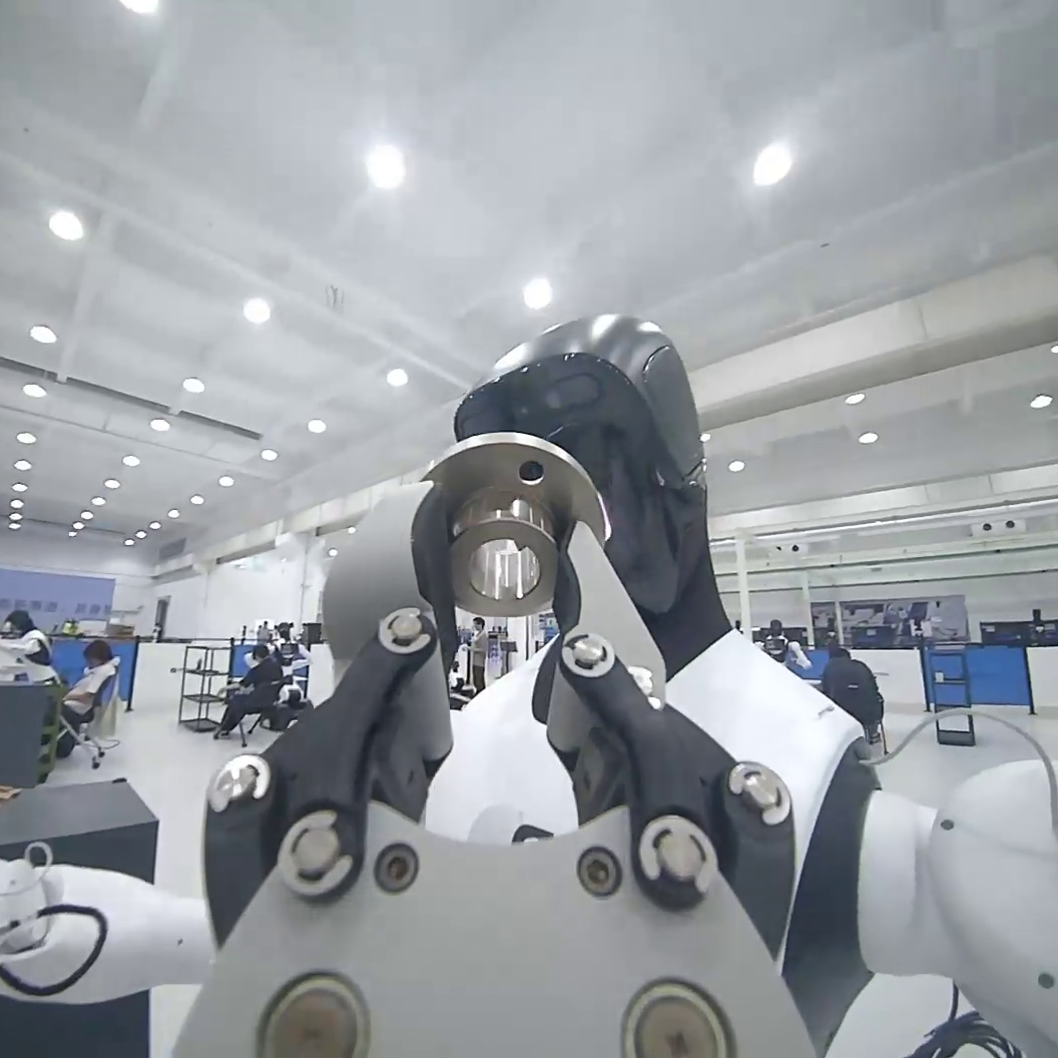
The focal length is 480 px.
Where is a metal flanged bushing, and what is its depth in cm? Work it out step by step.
Location: (516, 494)
Opposite edges: (498, 433), (543, 608)
Span in pixels = sqrt((543 - 498)^2 + (608 - 433)^2) = 181 px
Actual span: about 5.2 cm
Depth = focal length * actual span / span in pixels = 480 * 5.2 / 181 = 13.8 cm
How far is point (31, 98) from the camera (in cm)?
328.1
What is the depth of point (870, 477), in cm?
671.2
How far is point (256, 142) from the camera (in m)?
3.81
